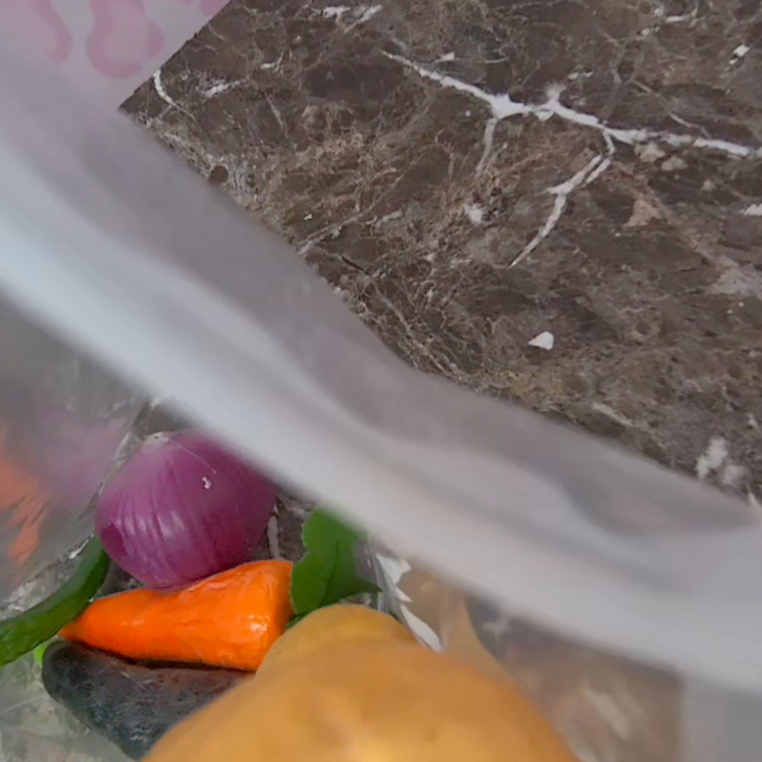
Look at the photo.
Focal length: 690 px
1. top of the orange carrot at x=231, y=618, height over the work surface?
5.9 cm
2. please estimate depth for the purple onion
26.5 cm
